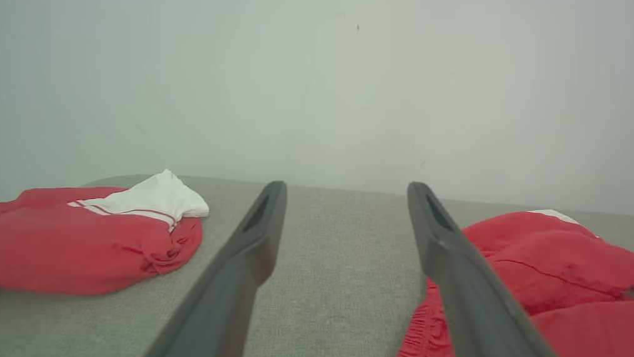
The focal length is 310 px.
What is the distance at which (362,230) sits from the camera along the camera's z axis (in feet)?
1.185

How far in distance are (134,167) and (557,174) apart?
0.928m

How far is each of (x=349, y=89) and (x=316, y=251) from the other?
367 mm

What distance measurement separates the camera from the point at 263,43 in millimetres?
554

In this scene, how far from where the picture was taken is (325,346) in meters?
0.224

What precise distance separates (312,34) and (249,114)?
0.190m

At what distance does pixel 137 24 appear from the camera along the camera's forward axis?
54.5 cm

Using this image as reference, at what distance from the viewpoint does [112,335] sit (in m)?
0.223

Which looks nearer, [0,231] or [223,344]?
[223,344]

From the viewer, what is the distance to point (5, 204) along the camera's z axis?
1.174 ft

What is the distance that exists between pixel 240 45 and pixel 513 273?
543 mm

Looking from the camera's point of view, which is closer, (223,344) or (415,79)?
(223,344)

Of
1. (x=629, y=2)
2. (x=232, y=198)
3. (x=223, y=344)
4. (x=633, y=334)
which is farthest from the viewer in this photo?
(x=629, y=2)

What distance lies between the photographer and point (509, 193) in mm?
665

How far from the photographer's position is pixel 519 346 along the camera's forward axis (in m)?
0.051

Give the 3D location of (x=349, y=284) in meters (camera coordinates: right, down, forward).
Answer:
(0.031, 0.098, 0.278)

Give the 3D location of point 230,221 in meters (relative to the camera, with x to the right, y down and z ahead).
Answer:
(-0.101, 0.051, 0.361)

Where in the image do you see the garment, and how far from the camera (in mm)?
(560,281), 248 mm
